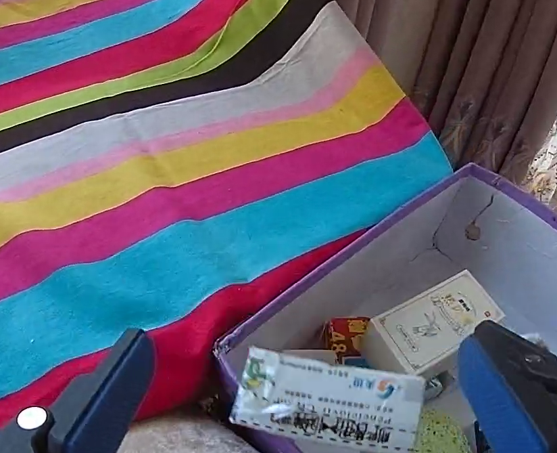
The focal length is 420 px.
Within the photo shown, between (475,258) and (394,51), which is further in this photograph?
(394,51)

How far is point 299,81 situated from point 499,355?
1.270ft

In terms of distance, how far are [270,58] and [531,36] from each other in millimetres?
638

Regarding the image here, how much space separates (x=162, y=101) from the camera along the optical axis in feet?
1.30

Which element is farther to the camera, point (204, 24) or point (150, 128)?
point (204, 24)

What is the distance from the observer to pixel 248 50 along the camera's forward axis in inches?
17.62

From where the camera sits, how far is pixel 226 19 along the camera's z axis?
452 millimetres

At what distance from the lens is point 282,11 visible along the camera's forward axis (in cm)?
42.5

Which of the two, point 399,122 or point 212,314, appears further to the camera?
point 399,122

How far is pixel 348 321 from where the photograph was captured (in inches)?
13.00

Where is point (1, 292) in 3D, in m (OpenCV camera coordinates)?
(-0.176, 0.042, 0.219)

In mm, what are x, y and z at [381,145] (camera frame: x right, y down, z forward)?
(97, -77, 380)

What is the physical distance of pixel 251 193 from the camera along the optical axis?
0.31 meters

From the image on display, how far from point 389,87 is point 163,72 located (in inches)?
9.88

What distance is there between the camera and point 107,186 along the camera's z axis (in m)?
0.30

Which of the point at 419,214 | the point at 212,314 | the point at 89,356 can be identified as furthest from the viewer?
the point at 419,214

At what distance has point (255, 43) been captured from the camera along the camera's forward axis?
1.459 ft

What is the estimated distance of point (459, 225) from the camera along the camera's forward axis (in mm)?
409

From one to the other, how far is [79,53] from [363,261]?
0.42m

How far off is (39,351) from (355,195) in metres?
0.25

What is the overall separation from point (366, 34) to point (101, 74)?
44.2 cm

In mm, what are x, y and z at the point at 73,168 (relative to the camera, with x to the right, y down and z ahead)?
(-168, -46, 308)

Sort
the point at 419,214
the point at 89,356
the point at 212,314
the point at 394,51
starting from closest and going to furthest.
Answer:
the point at 89,356
the point at 212,314
the point at 419,214
the point at 394,51
